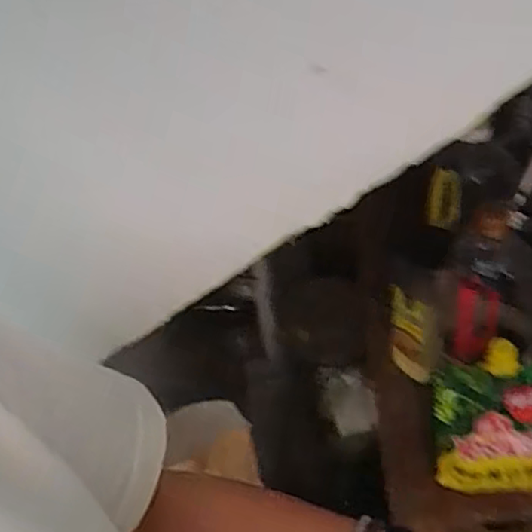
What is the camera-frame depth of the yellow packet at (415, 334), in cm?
77.2
